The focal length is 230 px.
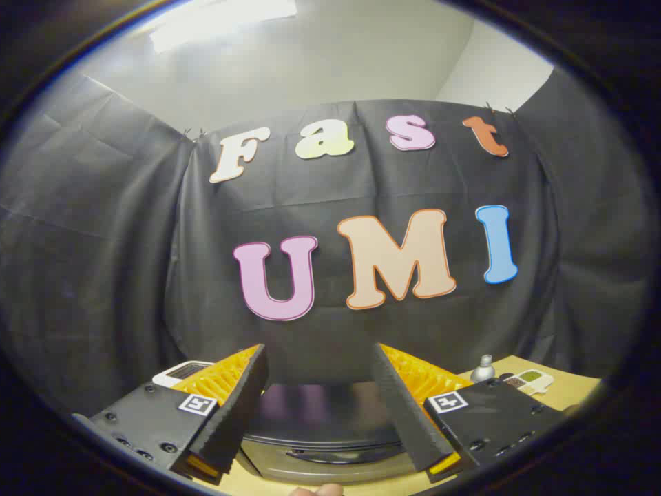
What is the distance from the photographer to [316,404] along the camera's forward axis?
0.395 meters

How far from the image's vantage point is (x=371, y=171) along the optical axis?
71.5 centimetres

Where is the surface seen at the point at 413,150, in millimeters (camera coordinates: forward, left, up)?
(717, -304, 411)

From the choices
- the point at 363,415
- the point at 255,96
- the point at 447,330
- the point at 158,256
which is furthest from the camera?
the point at 255,96

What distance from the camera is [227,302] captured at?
0.700 metres

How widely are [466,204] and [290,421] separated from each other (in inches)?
33.90

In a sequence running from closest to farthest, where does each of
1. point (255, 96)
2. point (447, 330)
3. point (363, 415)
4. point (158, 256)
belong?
point (363, 415) < point (447, 330) < point (158, 256) < point (255, 96)

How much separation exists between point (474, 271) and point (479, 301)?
0.118m

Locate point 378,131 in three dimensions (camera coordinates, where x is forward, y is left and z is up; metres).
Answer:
(0.748, -0.186, 0.513)

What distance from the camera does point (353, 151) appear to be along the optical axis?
743 millimetres

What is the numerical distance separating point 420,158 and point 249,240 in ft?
2.247

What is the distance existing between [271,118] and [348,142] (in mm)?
403

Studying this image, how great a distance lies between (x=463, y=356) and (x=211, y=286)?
3.032ft

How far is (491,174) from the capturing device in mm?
663

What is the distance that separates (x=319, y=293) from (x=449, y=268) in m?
0.414

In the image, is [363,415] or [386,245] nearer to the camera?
[363,415]

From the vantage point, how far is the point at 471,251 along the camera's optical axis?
0.632 m

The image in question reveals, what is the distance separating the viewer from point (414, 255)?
648 mm

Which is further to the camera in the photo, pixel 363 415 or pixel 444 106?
pixel 444 106

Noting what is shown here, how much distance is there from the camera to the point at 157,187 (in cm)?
71.8

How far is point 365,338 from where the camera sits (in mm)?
622

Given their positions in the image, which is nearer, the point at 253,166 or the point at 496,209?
the point at 496,209

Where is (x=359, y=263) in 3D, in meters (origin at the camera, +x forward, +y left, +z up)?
(0.663, -0.085, -0.052)
